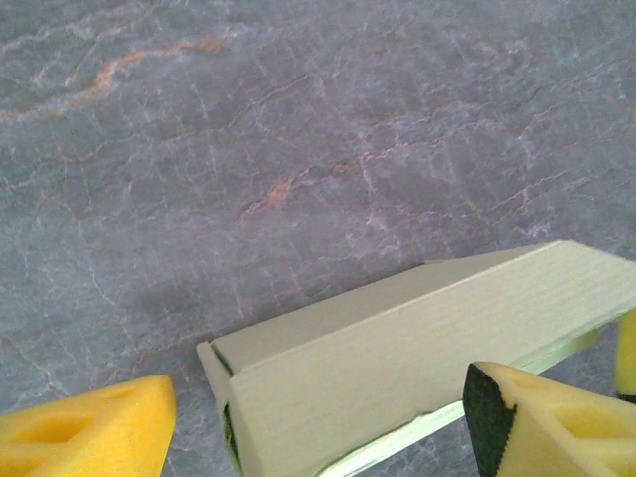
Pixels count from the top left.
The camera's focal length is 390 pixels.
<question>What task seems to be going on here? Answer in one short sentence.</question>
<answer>A gripper seems to be reaching for a pale cardboard box.</answer>
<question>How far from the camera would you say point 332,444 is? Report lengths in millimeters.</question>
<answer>101 millimeters</answer>
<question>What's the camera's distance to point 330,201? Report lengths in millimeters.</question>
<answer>245 millimeters</answer>
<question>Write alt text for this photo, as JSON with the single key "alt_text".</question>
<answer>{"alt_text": "Two yellow gripper fingers near a pale cardboard box on a grey, marble-patterned surface"}</answer>
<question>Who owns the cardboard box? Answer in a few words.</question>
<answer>Can't tell from the photo.</answer>
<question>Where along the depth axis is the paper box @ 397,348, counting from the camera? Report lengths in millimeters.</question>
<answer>128 millimeters</answer>
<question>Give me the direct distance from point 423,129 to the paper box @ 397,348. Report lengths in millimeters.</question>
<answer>195 millimeters</answer>
